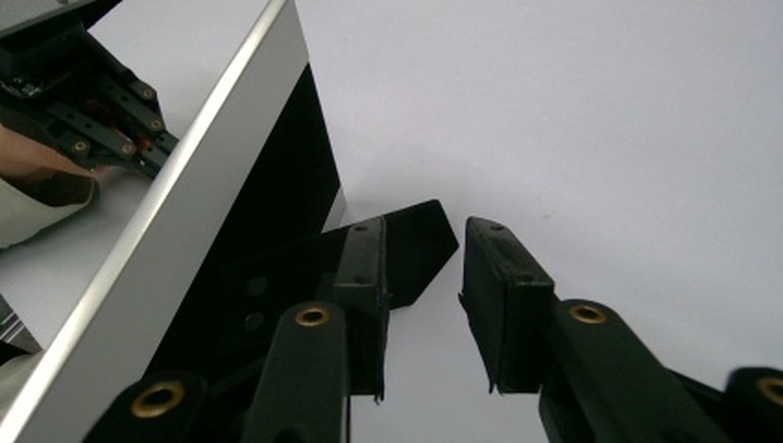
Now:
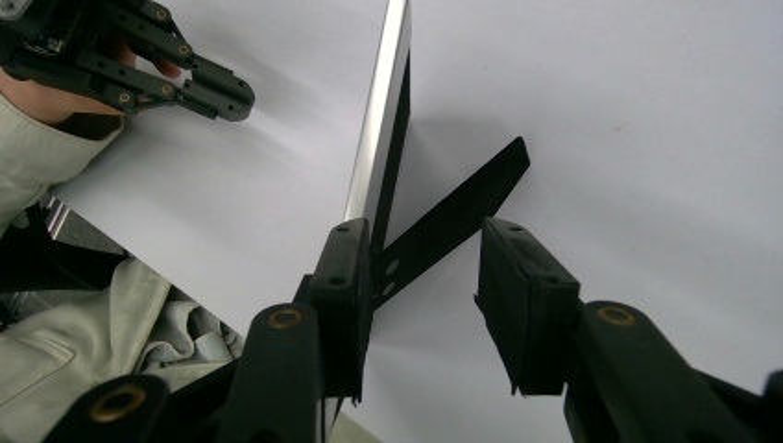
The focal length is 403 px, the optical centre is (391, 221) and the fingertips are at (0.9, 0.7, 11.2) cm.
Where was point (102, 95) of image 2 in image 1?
[58, 139]
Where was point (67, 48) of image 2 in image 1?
[42, 96]
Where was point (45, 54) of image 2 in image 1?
[16, 95]
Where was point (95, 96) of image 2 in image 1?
[51, 142]
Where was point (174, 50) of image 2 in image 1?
[147, 123]
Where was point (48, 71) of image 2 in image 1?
[12, 107]
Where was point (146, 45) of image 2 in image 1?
[125, 116]
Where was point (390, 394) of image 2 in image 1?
out of view
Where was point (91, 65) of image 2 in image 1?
[60, 114]
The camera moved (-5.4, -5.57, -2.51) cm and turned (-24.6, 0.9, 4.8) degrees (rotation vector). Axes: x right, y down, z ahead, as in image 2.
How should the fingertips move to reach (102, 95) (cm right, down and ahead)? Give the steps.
Same point in image 1: (58, 139)
Lens distortion: small
Without the rotation = (58, 139) rotated by (24.6, -0.9, -4.8) degrees = (-34, -37)
Parallax in x = -34 − 102 = -136 px
Pixels from centre = -34 − 391 = -425 px
Depth = (focal length × move right − pixels from centre × move ahead) / parallax = (403 × (-5.4) − (-425) × (-2.51)) / (-136) = (-2176.2 − 1066.75) / (-136) = -3242.95 / (-136) = 23.8 cm
Right of the camera ≈ -17.2 cm
Down from the camera ≈ -7.6 cm
From the fingertips = (right, down, depth) − fingertips = (-17.2, -7.6, 23.8) − (0.9, 0.7, 11.2) = (-18.1, -8.3, 12.6) cm
Between the fingers? no
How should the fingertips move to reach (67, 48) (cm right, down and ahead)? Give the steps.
Same point in image 1: (42, 96)
Lens distortion: small
Without the rotation = (42, 96) rotated by (24.6, -0.9, -4.8) degrees = (-83, -100)
Parallax in x = -83 − 67 = -150 px
Pixels from centre = -83 − 391 = -474 px
Depth = (focal length × move right − pixels from centre × move ahead) / parallax = (403 × (-5.4) − (-474) × (-2.51)) / (-150) = (-2176.2 − 1189.74) / (-150) = -3365.94 / (-150) = 22.4 cm
Right of the camera ≈ -18.2 cm
Down from the camera ≈ -9.8 cm
From the fingertips = (right, down, depth) − fingertips = (-18.2, -9.8, 22.4) − (0.9, 0.7, 11.2) = (-19.1, -10.5, 11.2) cm
Between the fingers? no
